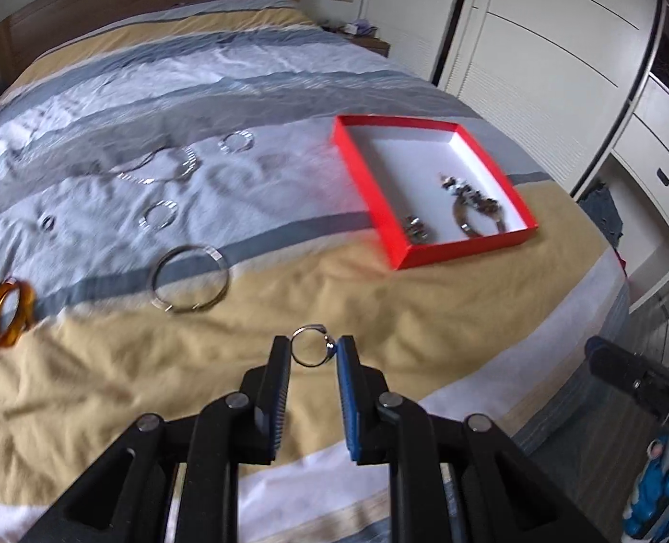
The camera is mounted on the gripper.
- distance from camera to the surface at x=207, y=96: 41.5cm
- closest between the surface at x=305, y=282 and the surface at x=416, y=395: The surface at x=416, y=395
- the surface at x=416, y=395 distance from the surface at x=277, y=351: 13.5cm
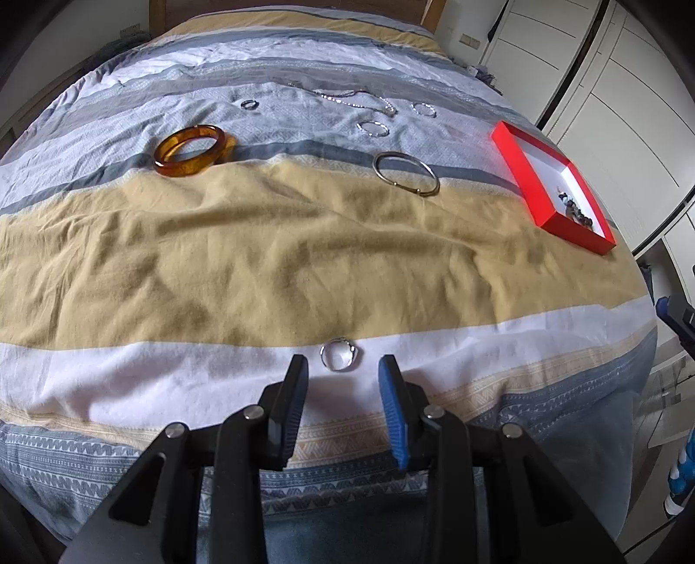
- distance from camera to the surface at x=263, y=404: 8.5cm
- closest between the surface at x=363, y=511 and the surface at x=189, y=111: The surface at x=363, y=511
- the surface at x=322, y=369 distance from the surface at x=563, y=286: 25.9cm
